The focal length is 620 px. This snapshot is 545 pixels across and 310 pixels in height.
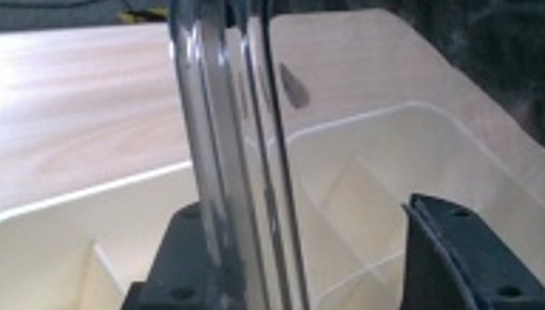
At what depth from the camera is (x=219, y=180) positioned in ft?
0.27

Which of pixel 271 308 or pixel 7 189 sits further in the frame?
pixel 7 189

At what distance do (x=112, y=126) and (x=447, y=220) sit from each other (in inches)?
11.64

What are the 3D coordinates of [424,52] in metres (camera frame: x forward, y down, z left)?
(0.189, -0.030, -0.045)

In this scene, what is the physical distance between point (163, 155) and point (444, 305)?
0.975ft

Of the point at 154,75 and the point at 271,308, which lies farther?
the point at 154,75

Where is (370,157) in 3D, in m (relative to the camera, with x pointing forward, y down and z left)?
(0.169, 0.001, -0.026)

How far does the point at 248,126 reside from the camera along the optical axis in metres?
0.08

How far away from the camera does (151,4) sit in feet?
5.88

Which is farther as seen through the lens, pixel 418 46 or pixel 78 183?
pixel 78 183

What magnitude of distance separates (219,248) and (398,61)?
4.40 inches

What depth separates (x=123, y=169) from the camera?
345 millimetres

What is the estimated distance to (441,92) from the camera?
7.75 inches

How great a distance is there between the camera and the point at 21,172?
0.31m

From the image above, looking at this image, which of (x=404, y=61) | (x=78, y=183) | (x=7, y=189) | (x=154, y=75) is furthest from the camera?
(x=154, y=75)

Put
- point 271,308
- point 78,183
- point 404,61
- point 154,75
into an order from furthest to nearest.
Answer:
point 154,75 > point 78,183 > point 404,61 > point 271,308

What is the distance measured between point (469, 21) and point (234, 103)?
0.482ft

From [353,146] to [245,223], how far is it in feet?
0.28

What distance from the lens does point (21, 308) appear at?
232 millimetres

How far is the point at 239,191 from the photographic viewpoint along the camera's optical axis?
8.3 cm

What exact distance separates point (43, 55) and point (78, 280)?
0.623ft

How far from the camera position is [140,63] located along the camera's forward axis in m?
0.42

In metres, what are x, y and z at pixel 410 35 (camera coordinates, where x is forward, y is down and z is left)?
(0.183, -0.034, -0.040)
